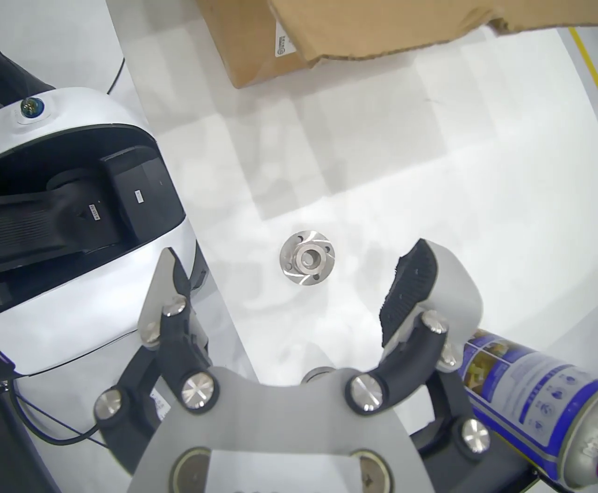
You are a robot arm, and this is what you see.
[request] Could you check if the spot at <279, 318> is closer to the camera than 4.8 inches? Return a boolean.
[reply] False
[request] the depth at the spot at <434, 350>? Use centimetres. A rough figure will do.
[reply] The spot at <434, 350> sits about 6 centimetres away.
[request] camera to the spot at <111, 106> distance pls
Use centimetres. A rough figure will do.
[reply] Roughly 49 centimetres.
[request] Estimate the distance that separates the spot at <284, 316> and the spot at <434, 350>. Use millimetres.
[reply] roughly 185 millimetres
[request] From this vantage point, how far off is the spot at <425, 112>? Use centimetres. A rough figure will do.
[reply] The spot at <425, 112> sits about 25 centimetres away.
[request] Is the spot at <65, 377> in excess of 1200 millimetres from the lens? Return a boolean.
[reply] False
